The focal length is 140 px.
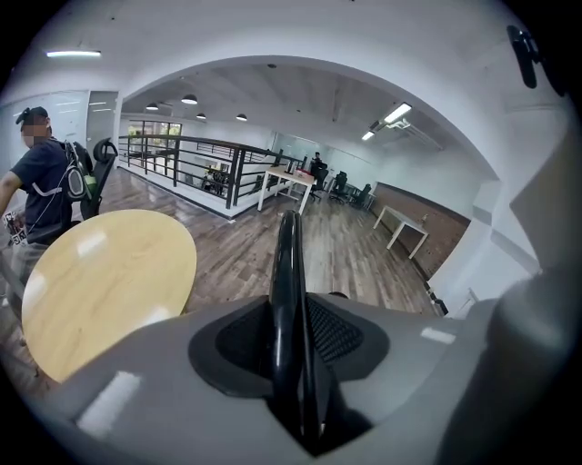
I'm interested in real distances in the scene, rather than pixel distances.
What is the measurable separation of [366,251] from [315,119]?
17.998ft

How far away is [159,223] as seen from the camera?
38.0 cm

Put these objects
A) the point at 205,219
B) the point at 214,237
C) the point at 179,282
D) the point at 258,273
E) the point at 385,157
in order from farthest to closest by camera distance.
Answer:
the point at 385,157 > the point at 205,219 > the point at 214,237 > the point at 258,273 > the point at 179,282

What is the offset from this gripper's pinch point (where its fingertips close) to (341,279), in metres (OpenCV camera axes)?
(0.627, 0.540, 1.354)

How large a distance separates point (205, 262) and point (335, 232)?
7.203 feet

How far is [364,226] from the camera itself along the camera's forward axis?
11.403 feet

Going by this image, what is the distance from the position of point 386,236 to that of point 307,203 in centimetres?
243.0

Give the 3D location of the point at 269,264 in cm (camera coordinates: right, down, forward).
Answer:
(-17.3, 37.6, 136.8)

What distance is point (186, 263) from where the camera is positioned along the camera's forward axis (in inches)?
11.96

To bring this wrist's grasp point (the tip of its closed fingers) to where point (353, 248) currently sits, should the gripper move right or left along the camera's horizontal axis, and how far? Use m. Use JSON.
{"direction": "right", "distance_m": 1.141}

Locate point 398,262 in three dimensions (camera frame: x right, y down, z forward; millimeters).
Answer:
(2222, 693, 2225)

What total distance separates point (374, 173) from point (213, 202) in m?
5.99

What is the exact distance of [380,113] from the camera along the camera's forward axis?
3.01 metres

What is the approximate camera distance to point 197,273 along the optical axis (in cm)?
100.6

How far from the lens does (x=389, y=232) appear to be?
378.9 centimetres

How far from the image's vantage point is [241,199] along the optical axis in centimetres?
231.4

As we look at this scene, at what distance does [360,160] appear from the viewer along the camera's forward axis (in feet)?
16.17

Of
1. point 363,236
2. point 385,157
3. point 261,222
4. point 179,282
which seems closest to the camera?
point 179,282

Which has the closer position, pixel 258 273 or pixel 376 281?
pixel 258 273

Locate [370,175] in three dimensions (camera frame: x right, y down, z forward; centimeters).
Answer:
(354.2, -221.4, 503.8)

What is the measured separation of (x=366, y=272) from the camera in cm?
169.3

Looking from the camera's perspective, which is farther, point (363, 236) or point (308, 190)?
point (363, 236)

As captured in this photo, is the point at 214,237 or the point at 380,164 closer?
the point at 214,237

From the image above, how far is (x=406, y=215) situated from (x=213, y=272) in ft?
14.93

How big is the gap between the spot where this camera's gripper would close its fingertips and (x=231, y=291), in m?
1.08

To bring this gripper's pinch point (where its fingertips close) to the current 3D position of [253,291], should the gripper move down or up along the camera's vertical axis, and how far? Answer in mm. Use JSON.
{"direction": "down", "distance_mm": 470}

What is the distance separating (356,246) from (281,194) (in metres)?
2.29
